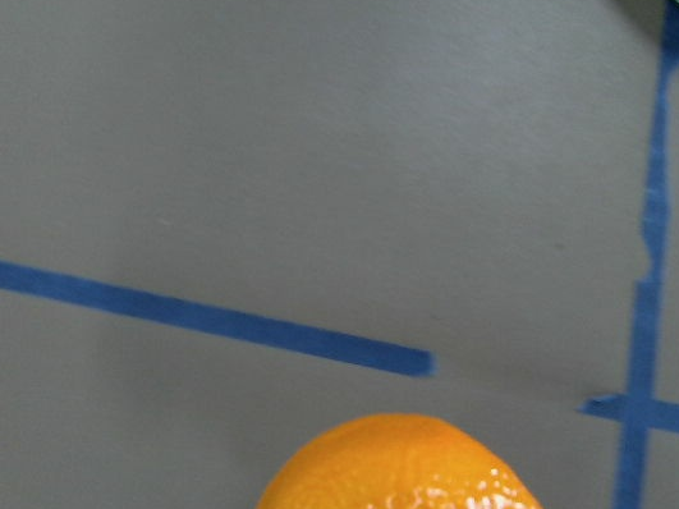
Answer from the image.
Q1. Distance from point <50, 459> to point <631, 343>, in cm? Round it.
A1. About 21 centimeters.

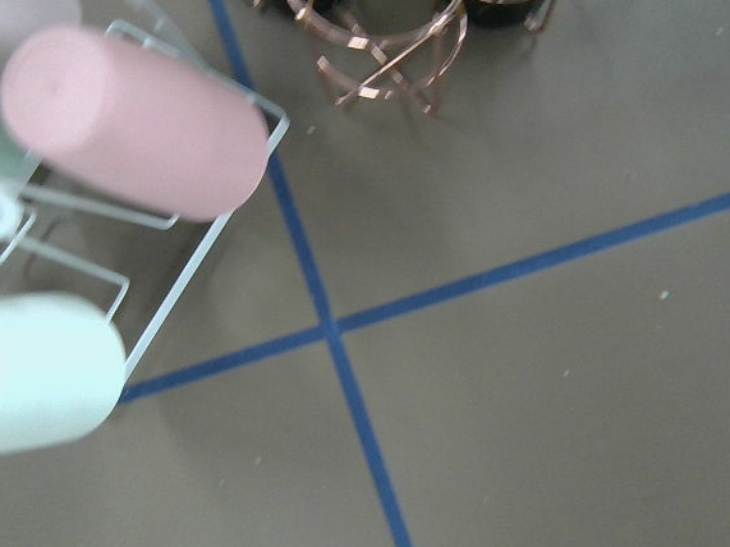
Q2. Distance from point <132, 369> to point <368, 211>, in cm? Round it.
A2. About 18 centimeters.

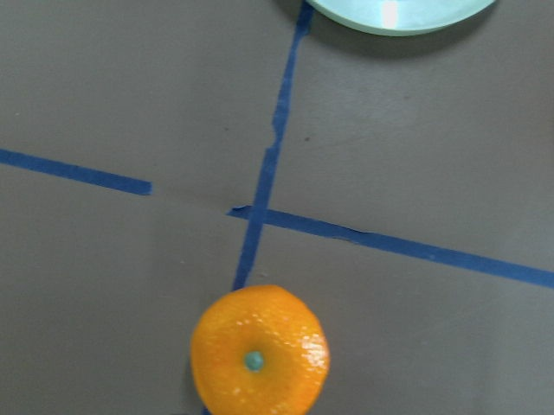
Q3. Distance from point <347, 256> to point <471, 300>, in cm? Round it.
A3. About 8 centimeters.

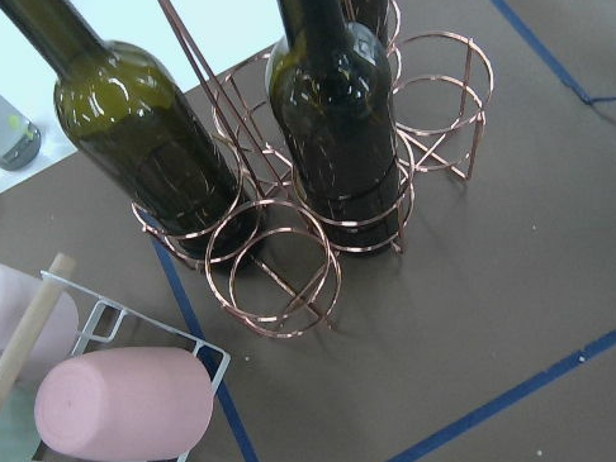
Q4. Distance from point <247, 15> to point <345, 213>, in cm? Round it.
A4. About 34 centimeters.

